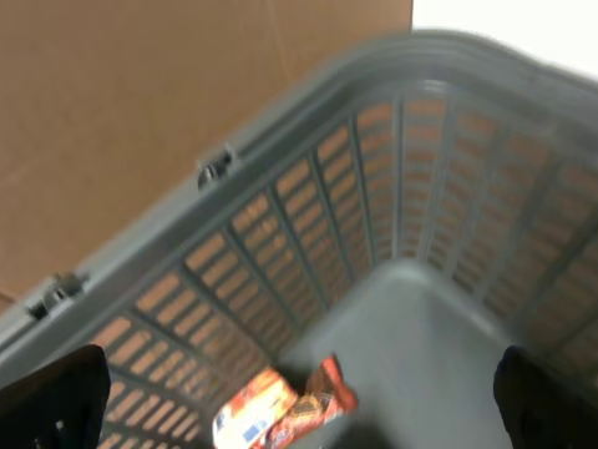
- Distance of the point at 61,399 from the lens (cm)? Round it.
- 8 cm
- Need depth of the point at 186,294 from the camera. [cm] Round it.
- 25 cm
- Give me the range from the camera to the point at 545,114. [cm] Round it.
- 21 cm
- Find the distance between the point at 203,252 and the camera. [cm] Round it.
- 24 cm
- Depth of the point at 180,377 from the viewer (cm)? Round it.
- 30 cm
